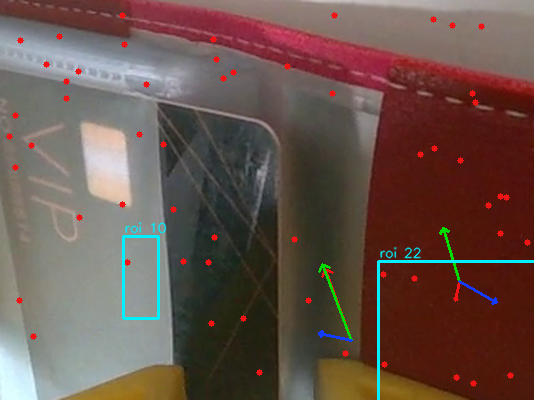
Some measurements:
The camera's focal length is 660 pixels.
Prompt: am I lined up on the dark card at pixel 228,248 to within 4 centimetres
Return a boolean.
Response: true

